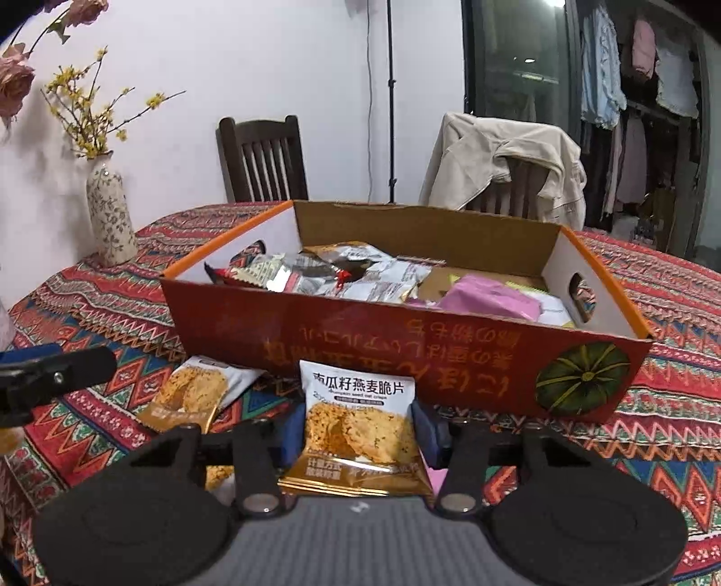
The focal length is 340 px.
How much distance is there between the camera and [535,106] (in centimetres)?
146.2

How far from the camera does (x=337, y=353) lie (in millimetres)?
197

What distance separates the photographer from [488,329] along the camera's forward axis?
160 mm

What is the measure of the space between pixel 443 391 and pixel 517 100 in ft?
6.750

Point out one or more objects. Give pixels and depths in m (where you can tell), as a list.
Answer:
- beige jacket [473,154]: 0.980 m
- open red cardboard box [405,333]: 0.175 m
- pink packet [434,477]
- floral vase [110,211]: 0.405 m
- oat crisp packet [358,405]: 0.138 m
- dark wooden chair [263,157]: 0.923 m

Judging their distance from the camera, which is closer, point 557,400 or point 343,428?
point 343,428

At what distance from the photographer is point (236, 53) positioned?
69.5cm

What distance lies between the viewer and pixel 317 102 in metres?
1.152

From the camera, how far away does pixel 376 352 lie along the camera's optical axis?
188mm

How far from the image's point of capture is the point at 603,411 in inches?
6.62

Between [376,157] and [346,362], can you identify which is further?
[376,157]

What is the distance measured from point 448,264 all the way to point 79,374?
366 mm

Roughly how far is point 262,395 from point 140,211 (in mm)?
646

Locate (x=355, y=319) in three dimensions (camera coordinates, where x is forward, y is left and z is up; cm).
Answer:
(17.8, 0.3, 0.3)

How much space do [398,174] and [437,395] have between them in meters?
1.749

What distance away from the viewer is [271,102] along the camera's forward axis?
3.009ft

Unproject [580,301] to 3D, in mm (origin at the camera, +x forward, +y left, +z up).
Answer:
(253, -195, 22)

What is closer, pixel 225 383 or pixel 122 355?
pixel 225 383
